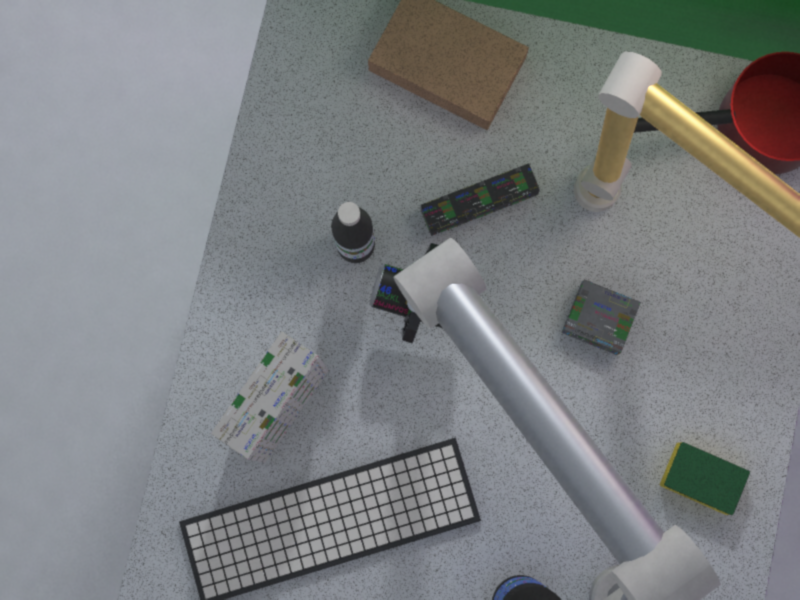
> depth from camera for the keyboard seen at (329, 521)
From the lens, the keyboard seen at (329, 521) is about 6.2 feet away.
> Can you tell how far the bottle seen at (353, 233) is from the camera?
From the viewpoint of this photo, the bottle seen at (353, 233) is 5.9 feet away.
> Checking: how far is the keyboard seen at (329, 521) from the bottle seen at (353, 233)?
The distance of the keyboard seen at (329, 521) from the bottle seen at (353, 233) is about 1.4 feet.
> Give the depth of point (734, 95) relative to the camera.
The scene depth at point (734, 95) is 6.6 feet.
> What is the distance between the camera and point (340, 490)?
The camera's distance to point (340, 490) comes out to 6.3 feet.
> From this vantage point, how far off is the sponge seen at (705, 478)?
From where the picture was taken, the sponge seen at (705, 478) is about 6.2 feet away.
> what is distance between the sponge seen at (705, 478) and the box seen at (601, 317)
Measured in 3D, the distance from the sponge seen at (705, 478) to the box seen at (601, 317) is 0.9 feet.
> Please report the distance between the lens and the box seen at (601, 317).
In camera coordinates, the box seen at (601, 317) has a depth of 6.3 feet.
